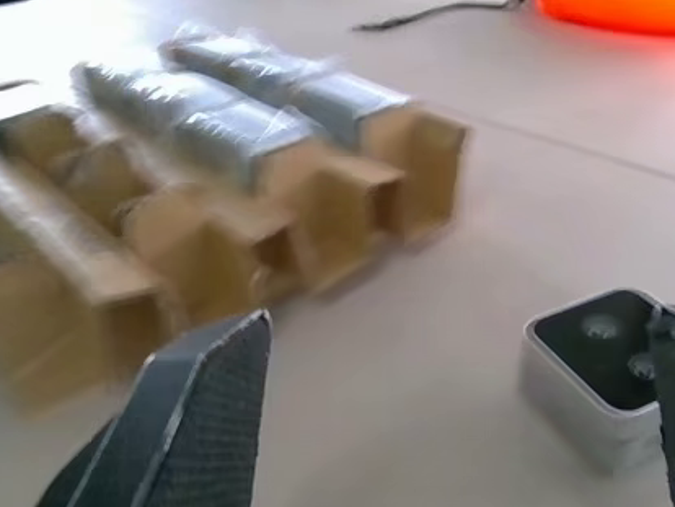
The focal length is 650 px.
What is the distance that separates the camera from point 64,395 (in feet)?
0.588

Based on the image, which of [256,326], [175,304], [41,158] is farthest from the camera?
[41,158]

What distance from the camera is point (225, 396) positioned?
0.081 metres

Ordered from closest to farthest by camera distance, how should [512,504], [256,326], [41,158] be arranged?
1. [256,326]
2. [512,504]
3. [41,158]

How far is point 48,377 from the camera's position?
178 mm

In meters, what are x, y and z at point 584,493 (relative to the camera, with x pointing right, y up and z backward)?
(0.056, -0.055, -0.140)

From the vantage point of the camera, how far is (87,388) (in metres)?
0.181

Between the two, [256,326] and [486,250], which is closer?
[256,326]

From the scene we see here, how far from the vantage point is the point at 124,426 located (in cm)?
6.7

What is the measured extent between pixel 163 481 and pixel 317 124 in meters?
0.203

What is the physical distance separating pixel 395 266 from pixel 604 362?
9.1cm

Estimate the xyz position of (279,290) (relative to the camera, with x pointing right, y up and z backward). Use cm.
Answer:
(-1.8, -1.2, -21.0)

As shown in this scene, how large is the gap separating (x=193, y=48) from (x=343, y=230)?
6.30 inches

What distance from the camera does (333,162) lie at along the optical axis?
0.220 m

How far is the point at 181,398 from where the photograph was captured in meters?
0.069

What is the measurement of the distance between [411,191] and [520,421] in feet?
0.348

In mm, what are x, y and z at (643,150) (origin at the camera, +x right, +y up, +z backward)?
(136, 46, -277)

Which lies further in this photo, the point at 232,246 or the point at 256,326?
the point at 232,246

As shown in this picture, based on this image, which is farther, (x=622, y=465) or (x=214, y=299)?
(x=214, y=299)

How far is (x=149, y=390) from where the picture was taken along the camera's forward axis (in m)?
0.071

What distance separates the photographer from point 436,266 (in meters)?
0.224

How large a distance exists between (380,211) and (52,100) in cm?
14.2

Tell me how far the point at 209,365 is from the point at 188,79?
0.738ft
